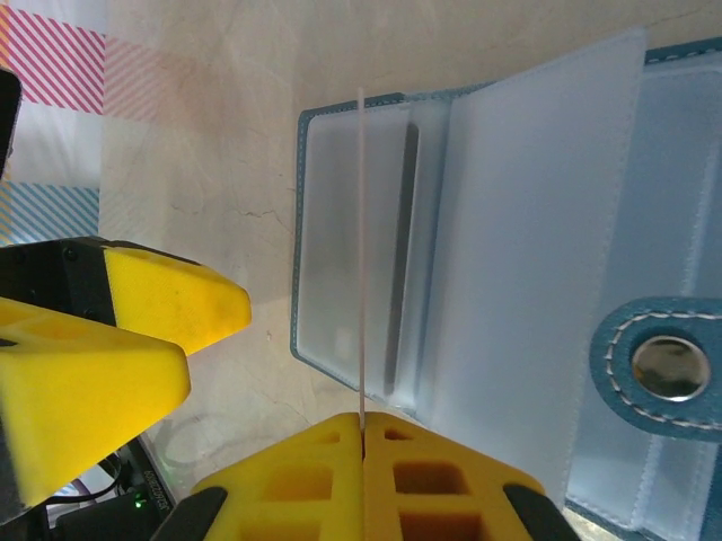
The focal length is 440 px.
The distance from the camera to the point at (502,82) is 113 millimetres.
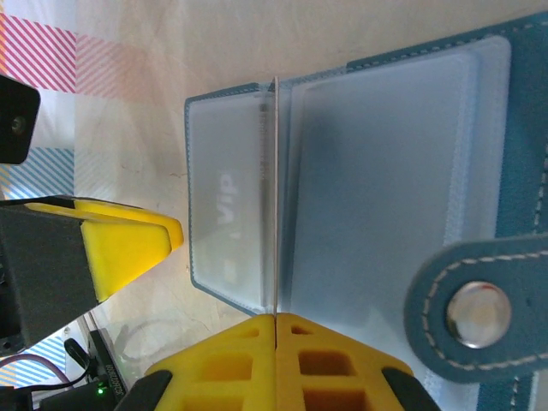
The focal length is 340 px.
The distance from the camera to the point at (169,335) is 242 millimetres.
